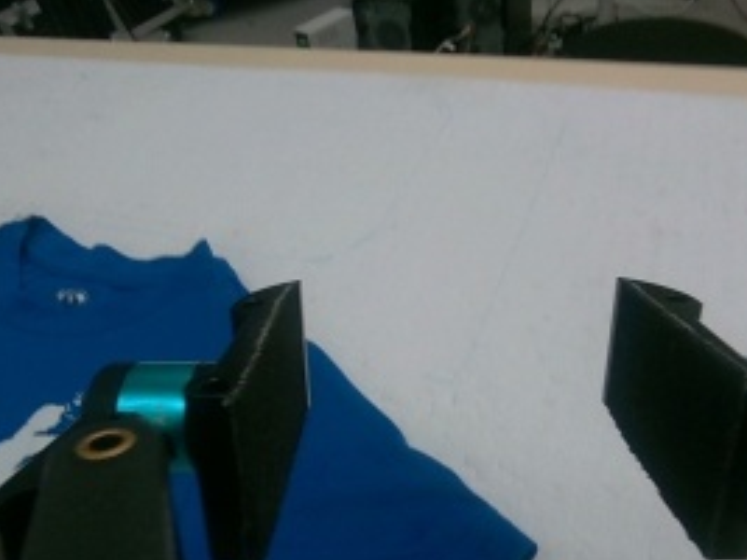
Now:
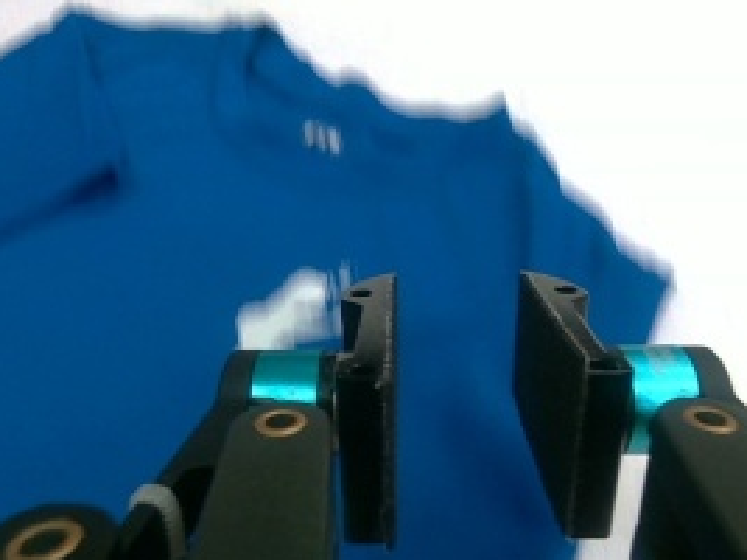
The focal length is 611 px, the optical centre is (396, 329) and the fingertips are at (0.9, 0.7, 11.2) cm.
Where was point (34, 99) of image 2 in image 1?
out of view
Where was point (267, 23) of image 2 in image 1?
[36, 214]
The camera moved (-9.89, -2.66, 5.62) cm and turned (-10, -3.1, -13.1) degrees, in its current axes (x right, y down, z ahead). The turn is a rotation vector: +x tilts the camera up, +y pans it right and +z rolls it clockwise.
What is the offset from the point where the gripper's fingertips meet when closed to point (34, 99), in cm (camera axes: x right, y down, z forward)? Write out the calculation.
In image 1: out of view, so can't triangulate
Depth ≈ 25.6 cm
Right of the camera ≈ -15.3 cm
Down from the camera ≈ -9.8 cm
Offset = (right, down, depth) − fingertips = (-15.3, -9.8, 25.6) − (0.9, 0.7, 11.2) = (-16.2, -10.5, 14.4) cm
Between the fingers? no
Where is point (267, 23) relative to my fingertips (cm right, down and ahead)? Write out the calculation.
In image 1: (36, 214)
Lens distortion: small
With the camera's turn undone = (36, 214) rotated by (10, 3.1, 13.1) degrees = (107, 25)
Disparity in x = 107 − 267 = -160 px
Pixels from centre = 107 − 396 = -289 px
Depth = (focal length × move right − pixels from centre × move ahead) / disparity = (611 × (-9.89) − (-289) × 5.62) / (-160) = (-6042.79 − (-1624.18)) / (-160) = -4418.61 / (-160) = 27.6 cm
Right of the camera = (x − centre x) × depth / focal length = (267 − 396) × 27.6 / 611 = -5.8 cm
Down from the camera = (y − centre y) × depth / focal length = (23 − 329) × 27.6 / 611 = -13.8 cm
Offset = (right, down, depth) − fingertips = (-5.8, -13.8, 27.6) − (0.9, 0.7, 11.2) = (-6.7, -14.5, 16.4) cm
Between the fingers? no
